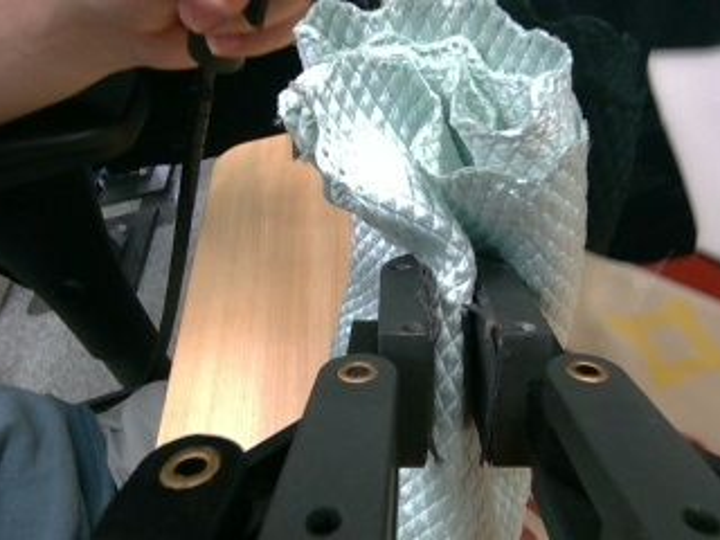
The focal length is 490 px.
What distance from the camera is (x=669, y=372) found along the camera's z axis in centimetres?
8.5

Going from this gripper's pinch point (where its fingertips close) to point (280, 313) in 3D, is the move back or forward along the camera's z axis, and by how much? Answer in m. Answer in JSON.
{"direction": "forward", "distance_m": 0.173}

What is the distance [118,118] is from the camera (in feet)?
0.942

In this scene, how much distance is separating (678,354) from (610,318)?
0.50 inches

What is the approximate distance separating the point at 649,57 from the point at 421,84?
3.9 centimetres

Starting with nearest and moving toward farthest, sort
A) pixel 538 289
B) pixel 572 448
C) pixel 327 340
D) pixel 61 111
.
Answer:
pixel 572 448
pixel 538 289
pixel 327 340
pixel 61 111

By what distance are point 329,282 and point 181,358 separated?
92 millimetres

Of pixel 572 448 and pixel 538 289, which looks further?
pixel 538 289

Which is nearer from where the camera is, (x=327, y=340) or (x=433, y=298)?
(x=433, y=298)

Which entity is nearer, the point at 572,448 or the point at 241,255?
the point at 572,448

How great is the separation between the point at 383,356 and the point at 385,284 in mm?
17

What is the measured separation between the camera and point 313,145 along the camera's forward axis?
9.1 centimetres

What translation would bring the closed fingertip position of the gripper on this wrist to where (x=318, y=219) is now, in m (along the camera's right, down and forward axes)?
(-0.045, -0.040, 0.213)

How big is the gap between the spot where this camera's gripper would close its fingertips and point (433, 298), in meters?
0.023

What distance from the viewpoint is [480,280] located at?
0.289 ft

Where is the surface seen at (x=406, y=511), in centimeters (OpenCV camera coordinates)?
(0.9, 4.5, 9.0)

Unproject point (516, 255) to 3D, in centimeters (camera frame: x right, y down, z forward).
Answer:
(2.9, -0.3, 8.9)

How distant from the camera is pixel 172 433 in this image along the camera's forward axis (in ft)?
0.835

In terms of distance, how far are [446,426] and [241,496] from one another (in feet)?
0.134

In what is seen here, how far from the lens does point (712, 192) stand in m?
0.066

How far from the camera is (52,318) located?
1.312 meters

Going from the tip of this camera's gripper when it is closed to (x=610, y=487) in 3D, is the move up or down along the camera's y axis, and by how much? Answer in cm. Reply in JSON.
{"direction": "down", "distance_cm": 1.6}

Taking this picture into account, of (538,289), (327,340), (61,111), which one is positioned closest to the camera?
(538,289)

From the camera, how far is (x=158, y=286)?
129.3 cm

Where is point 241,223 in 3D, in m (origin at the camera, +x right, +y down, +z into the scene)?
(-0.079, -0.031, 0.339)

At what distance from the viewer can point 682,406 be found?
0.086 meters

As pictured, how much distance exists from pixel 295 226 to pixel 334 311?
0.255 feet
